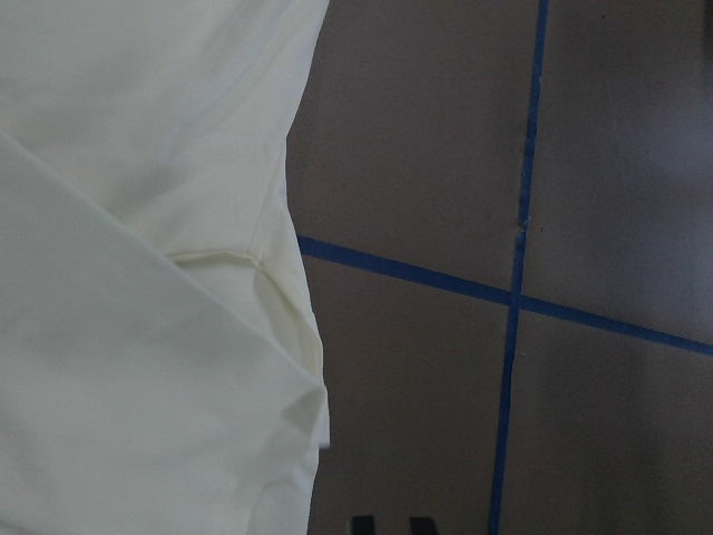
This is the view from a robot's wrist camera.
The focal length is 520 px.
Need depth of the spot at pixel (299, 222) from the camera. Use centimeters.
28.4 centimetres.
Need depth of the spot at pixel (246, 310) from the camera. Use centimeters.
25.3 centimetres.
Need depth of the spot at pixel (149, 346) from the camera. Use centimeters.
23.0 centimetres.
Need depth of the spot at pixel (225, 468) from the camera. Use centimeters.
24.5 centimetres.
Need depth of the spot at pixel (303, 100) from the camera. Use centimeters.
29.1 centimetres.
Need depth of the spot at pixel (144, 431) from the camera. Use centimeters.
22.6 centimetres.
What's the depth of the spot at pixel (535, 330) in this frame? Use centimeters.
37.9 centimetres.
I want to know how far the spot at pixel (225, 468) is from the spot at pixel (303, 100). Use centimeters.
19.7 centimetres.
